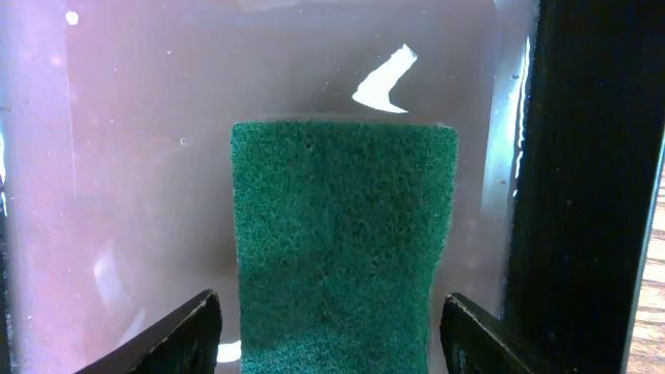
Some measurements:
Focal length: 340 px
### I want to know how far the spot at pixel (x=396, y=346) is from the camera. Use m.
0.087

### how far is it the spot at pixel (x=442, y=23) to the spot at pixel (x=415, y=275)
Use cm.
7.6

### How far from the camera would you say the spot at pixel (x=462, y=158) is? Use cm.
10.8

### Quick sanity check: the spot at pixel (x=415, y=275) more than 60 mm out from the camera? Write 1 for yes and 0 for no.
1

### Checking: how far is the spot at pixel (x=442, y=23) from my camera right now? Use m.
0.103

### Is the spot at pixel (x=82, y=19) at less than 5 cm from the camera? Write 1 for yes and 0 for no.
0

